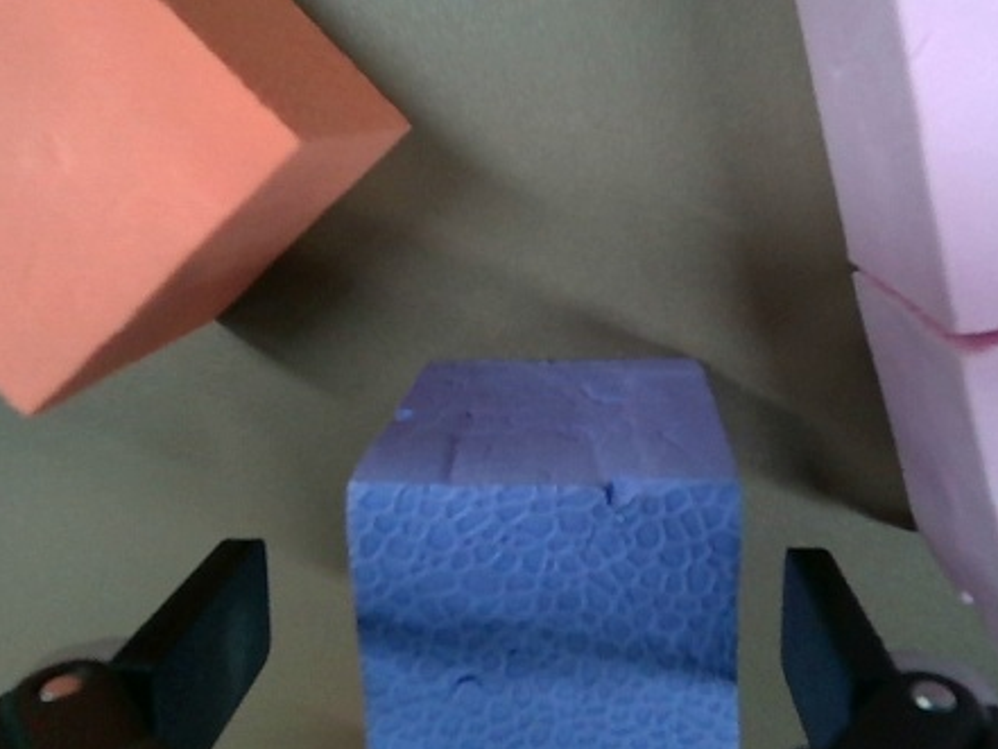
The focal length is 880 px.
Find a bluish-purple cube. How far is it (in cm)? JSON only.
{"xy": [546, 510], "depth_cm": 12.9}
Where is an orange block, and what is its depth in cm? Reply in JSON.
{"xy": [105, 121], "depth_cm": 12.1}
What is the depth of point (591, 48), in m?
0.174
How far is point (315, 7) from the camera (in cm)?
17.5
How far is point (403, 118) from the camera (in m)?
0.178
